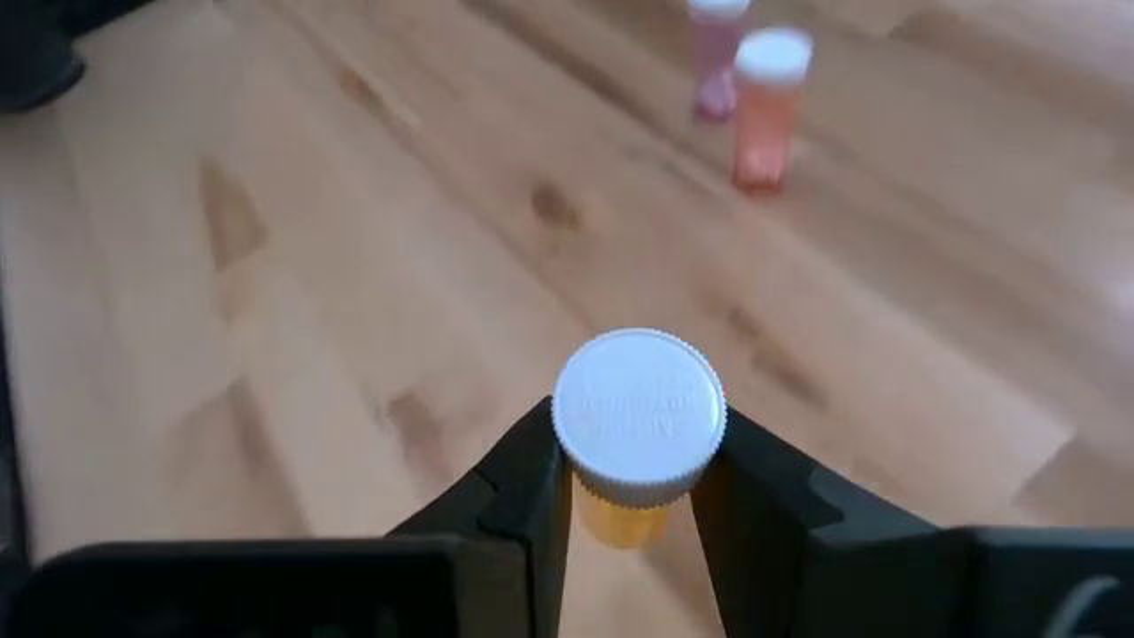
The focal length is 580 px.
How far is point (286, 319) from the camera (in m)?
0.264
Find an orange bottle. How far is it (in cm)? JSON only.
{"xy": [635, 440], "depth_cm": 8.4}
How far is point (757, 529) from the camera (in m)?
0.070
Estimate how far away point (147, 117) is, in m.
0.382
